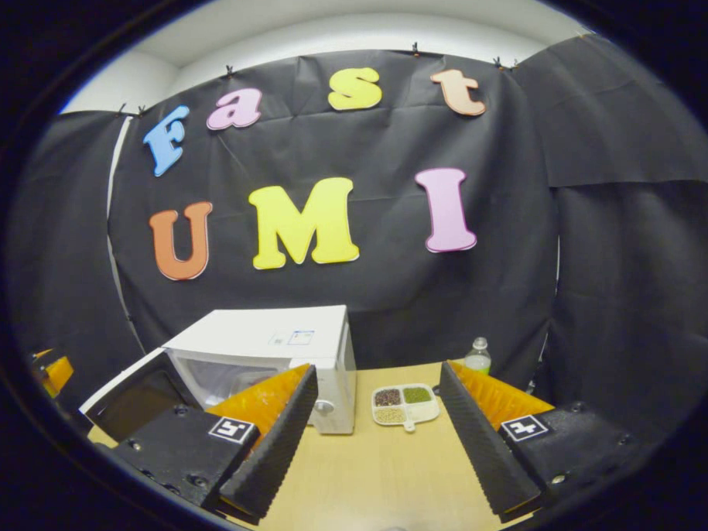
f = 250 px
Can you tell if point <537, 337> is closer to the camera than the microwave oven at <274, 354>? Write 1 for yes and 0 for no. 0
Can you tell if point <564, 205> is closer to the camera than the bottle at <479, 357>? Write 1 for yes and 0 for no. 0
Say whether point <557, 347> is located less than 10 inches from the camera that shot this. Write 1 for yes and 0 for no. 0
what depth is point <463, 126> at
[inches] 27.4
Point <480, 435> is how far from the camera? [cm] 6.4
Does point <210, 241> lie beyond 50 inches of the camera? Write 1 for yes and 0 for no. 0
